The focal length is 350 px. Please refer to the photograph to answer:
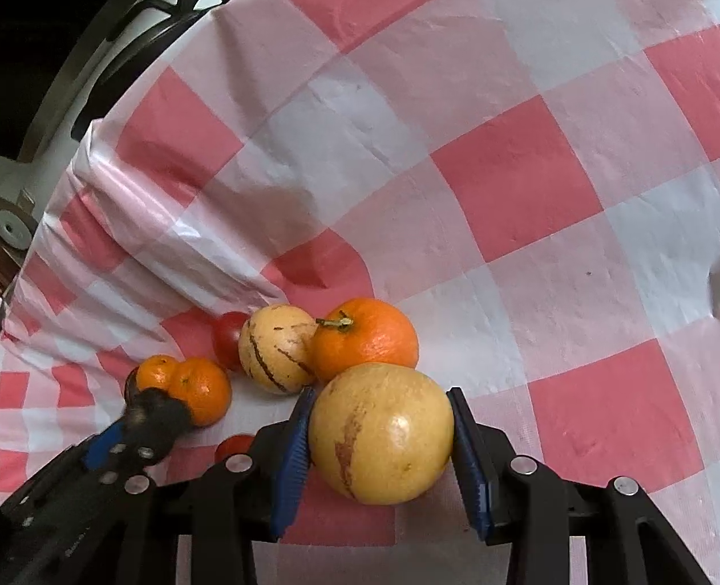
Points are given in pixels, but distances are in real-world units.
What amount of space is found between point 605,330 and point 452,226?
77 millimetres

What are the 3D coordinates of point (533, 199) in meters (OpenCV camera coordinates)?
(0.069, -0.038, 0.126)

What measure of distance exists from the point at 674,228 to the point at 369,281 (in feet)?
0.467

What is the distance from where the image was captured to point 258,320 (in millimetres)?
163

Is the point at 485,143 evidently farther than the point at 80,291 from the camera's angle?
No

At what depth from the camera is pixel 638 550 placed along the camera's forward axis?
37 mm

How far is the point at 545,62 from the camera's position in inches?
3.96

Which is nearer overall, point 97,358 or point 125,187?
point 125,187

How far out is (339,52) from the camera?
0.350 ft

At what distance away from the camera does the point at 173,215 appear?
6.10 inches

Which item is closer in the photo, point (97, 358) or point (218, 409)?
point (218, 409)

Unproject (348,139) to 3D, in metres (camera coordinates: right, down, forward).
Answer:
(-0.005, -0.061, 0.132)

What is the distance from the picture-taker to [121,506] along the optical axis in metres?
0.055

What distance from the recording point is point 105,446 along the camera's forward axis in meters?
0.131

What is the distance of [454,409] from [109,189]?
0.601ft

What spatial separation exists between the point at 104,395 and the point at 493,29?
1.359 feet

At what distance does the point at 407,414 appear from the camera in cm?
8.9
